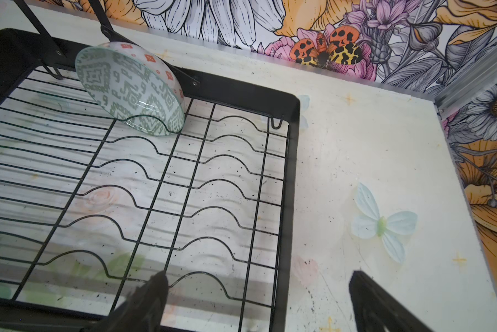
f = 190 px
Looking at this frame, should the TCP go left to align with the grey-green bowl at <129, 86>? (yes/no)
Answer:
yes
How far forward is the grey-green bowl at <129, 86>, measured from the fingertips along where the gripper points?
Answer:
Approx. 22.4 centimeters.
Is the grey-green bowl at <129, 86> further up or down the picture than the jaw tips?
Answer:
Up.
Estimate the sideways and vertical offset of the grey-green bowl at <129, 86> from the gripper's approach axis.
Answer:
17.9 centimeters left, 7.6 centimeters up.
